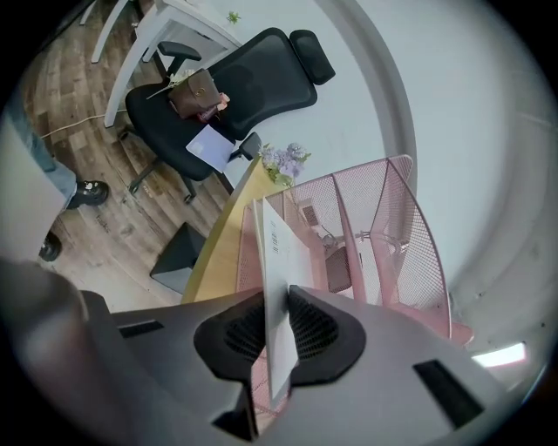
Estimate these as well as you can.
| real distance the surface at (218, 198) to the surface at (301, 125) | 86.8 cm |
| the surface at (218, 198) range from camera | 107.0 cm |
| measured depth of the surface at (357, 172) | 15.9 cm |
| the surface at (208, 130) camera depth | 52.7 cm |
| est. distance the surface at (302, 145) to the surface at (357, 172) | 80.6 cm |
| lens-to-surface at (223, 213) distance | 20.8 cm |
